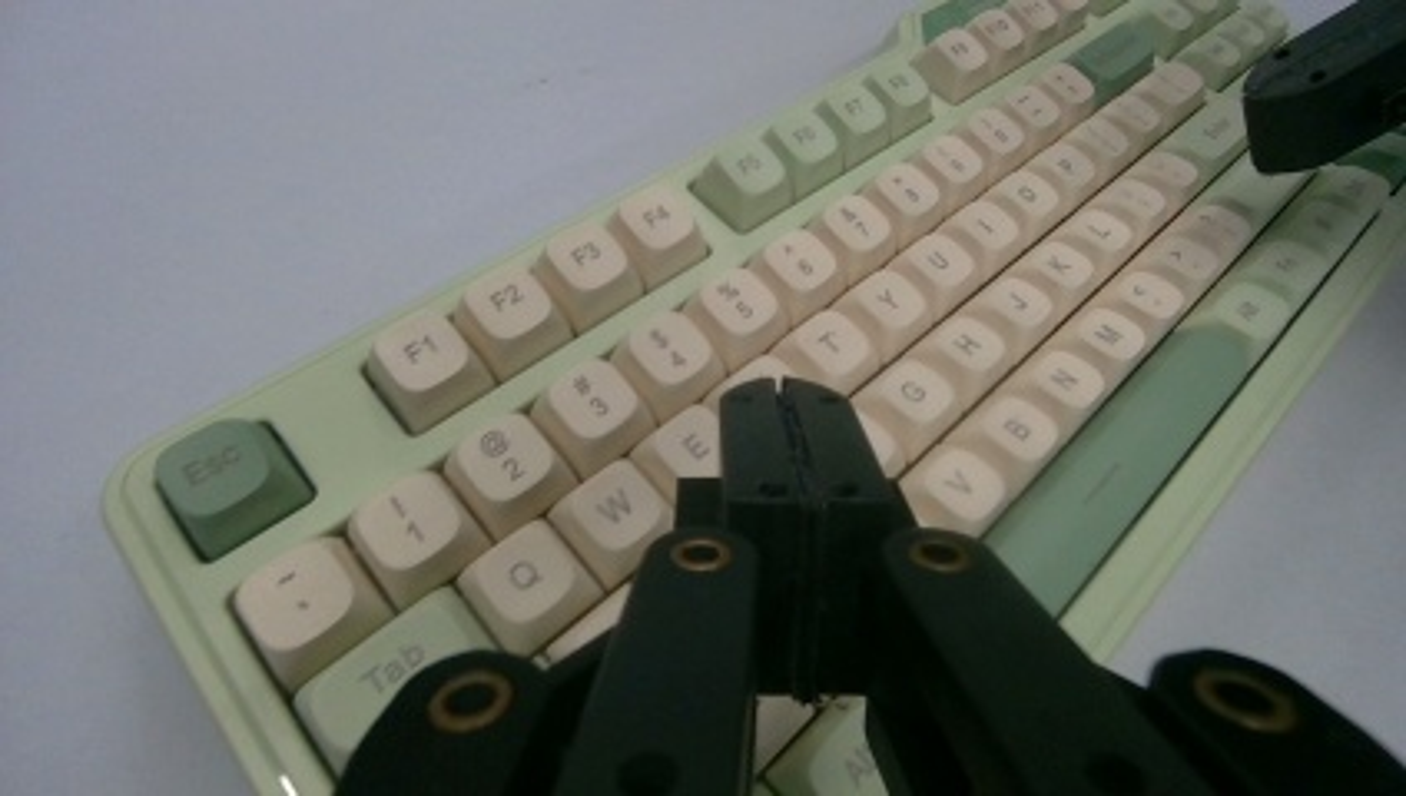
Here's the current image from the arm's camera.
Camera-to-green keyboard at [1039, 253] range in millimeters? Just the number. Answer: 173
